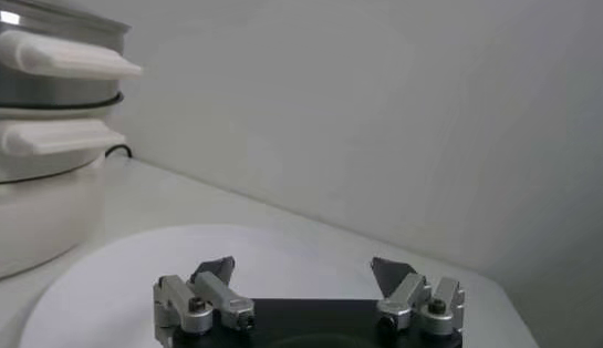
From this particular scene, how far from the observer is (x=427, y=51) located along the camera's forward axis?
501mm

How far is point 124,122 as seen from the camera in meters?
0.627

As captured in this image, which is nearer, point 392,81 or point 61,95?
point 61,95

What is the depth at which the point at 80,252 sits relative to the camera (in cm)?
34.7

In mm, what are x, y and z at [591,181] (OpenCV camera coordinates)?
(387, 10, 496)

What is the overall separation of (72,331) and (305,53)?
44.4 centimetres

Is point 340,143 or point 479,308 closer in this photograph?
point 479,308

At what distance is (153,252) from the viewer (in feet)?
1.146

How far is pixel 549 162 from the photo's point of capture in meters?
0.501

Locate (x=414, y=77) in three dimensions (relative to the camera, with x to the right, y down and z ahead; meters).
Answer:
(0.156, -0.135, 0.512)

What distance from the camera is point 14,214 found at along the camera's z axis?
10.49 inches

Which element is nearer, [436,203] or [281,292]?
[281,292]

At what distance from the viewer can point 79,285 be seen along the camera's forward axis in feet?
0.896

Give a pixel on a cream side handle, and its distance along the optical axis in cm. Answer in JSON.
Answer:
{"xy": [62, 55], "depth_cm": 23.0}

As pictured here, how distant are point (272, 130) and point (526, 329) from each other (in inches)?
16.74

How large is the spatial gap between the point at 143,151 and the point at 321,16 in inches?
14.80

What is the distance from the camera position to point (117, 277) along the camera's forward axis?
304 millimetres

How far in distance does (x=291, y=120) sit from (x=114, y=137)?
0.998ft
